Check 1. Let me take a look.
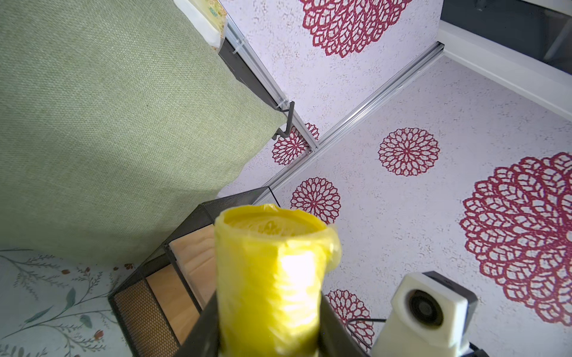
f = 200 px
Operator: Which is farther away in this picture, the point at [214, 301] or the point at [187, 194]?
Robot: point at [187, 194]
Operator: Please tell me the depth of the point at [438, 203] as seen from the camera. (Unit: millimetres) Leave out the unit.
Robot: 601
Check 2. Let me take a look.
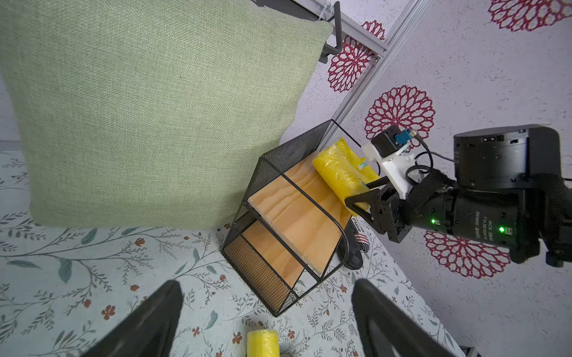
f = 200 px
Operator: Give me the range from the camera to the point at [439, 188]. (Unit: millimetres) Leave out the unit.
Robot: 266
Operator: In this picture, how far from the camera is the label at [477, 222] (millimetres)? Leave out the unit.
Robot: 224
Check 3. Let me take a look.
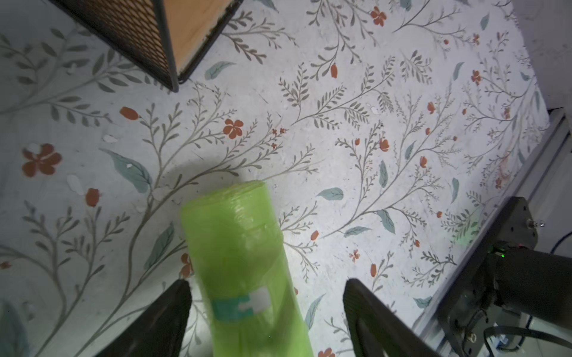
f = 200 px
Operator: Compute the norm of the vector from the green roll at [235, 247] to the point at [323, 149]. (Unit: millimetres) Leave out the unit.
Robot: 107
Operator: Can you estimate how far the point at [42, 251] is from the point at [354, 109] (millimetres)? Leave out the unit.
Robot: 229
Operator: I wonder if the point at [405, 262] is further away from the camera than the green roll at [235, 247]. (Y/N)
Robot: Y
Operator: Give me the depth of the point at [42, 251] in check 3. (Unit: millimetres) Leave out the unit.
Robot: 104
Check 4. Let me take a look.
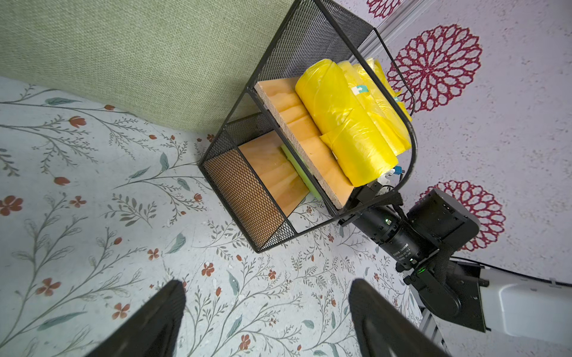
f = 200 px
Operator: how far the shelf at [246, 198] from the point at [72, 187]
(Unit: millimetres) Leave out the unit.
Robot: 189
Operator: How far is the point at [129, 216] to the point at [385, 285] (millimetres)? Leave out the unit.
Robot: 542
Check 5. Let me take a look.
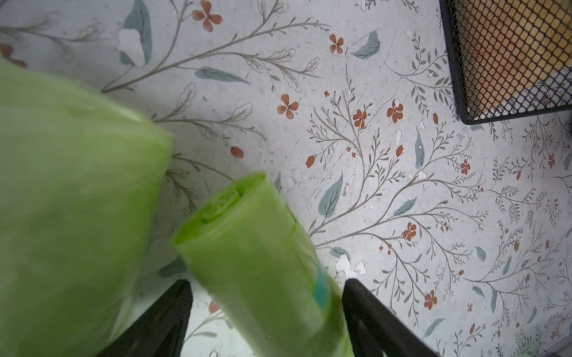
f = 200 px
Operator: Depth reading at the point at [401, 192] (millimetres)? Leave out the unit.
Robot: 162
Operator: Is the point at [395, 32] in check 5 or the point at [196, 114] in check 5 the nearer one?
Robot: point at [196, 114] in check 5
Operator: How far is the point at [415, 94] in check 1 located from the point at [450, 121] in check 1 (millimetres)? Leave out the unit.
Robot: 144
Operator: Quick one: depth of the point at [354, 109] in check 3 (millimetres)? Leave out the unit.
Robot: 179
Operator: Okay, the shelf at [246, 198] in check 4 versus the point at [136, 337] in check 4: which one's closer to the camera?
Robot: point at [136, 337] in check 4
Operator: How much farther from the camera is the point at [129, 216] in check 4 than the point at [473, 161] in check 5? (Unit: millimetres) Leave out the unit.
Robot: 38
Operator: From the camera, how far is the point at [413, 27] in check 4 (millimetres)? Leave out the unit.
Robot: 570
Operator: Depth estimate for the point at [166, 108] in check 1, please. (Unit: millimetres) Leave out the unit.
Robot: 237
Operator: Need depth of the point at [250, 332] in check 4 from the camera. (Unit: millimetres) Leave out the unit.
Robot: 256
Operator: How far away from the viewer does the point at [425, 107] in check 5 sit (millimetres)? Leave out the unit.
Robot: 165
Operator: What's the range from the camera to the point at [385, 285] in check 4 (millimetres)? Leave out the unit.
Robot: 480
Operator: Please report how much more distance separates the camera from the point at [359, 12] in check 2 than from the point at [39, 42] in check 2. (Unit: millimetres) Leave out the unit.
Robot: 364
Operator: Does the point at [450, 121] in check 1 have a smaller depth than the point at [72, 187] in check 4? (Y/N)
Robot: N
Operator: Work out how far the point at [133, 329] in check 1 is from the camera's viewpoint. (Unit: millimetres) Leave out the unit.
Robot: 317
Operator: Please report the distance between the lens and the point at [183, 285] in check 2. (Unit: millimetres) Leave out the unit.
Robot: 348
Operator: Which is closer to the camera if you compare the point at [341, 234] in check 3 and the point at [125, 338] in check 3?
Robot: point at [125, 338] in check 3
